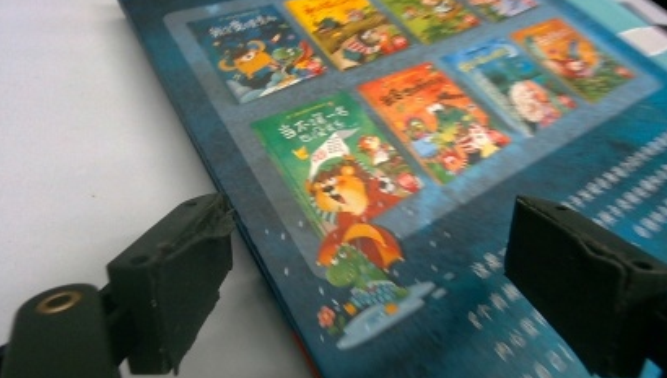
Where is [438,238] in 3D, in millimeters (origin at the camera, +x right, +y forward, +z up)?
(35, 118, -17)

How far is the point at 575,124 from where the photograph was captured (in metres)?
0.155

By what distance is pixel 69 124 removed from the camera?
0.419 feet

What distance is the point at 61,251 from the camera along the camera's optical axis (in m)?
0.103

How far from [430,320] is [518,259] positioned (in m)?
0.031

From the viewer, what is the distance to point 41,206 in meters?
0.109

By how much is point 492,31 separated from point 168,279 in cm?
19.0

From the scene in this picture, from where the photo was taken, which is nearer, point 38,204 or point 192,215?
point 192,215

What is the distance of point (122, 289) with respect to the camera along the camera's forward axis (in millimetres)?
61

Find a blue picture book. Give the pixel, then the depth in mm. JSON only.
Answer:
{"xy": [446, 119], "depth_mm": 147}

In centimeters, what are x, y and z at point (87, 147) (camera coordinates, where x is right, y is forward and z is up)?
(-8.7, 12.5, 1.5)

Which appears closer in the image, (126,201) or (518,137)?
(126,201)

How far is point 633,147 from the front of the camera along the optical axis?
0.152 m

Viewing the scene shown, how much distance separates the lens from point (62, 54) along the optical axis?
0.145 m

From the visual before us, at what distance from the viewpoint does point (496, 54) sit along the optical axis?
174 millimetres

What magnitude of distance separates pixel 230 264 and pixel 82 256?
0.046m

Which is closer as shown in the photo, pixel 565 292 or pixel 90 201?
pixel 565 292

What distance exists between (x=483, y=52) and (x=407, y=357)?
0.481ft
